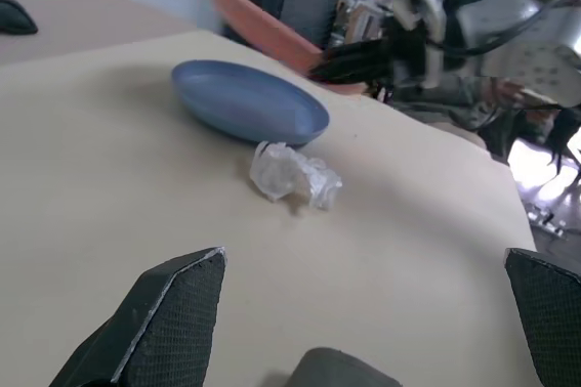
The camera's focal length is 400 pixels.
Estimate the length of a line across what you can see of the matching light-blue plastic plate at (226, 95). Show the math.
Actual size ≈ 18.1 cm
Edge pixels: (171, 75), (322, 131)
Size in pixels = √((322 − 171)² + (131 − 75)²) = 161 px
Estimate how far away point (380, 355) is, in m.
0.26
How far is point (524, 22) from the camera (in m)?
0.32
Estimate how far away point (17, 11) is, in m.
0.49
